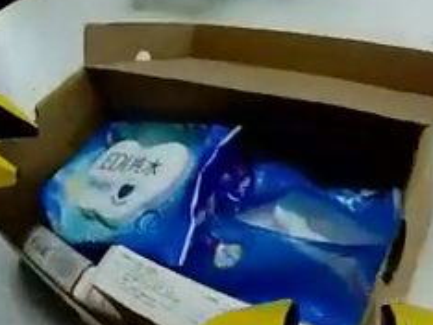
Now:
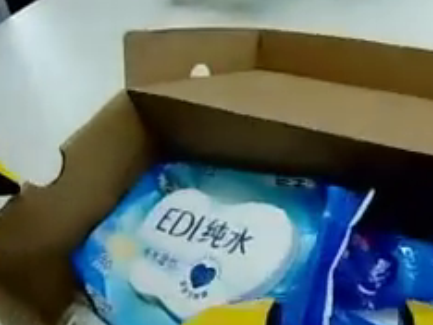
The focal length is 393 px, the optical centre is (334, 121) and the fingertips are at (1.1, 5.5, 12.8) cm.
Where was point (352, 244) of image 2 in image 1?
[229, 167]
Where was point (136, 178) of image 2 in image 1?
[90, 134]
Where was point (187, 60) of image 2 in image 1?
[134, 47]
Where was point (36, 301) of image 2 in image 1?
[9, 226]
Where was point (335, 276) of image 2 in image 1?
[206, 183]
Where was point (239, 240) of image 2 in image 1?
[153, 167]
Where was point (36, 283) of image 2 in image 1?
[10, 212]
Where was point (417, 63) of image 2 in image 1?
[314, 47]
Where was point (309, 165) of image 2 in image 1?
[210, 115]
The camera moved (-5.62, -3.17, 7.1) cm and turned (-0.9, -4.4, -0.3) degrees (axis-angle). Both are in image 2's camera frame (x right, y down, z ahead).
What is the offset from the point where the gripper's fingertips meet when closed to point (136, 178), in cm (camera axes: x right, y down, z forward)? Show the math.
Match in image 1: (90, 134)
Lens distortion: large, but it mostly cancels out here
Corrected for the turn = (90, 134) rotated by (0.9, 4.4, 0.3) degrees = (130, 126)
Disparity in y = 126 - 178 = -52 px
Pixels from centre = 126 - 121 = 5 px
Depth = (focal length × move down - pixels from centre × move ahead) / disparity = (393 × (-3.17) - 5 × 7.1) / (-52) = (-1245.81 - 35.5) / (-52) = -1281.31 / (-52) = 24.6 cm
Right of the camera ≈ -13.8 cm
Down from the camera ≈ 4.0 cm
Offset = (right, down, depth) - fingertips = (-13.8, 4.0, 24.6) - (1.1, 5.5, 12.8) = (-14.9, -1.5, 11.8) cm
Would the fingertips close on that exact spot? no
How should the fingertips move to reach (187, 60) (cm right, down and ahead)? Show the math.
Match in image 1: (134, 47)
Lens distortion: too large to triangulate
Depth ≈ 28.3 cm
Right of the camera ≈ -11.2 cm
Down from the camera ≈ -4.7 cm
Offset = (right, down, depth) - fingertips = (-11.2, -4.7, 28.3) - (1.1, 5.5, 12.8) = (-12.3, -10.2, 15.5) cm
Would the fingertips close on that exact spot? no
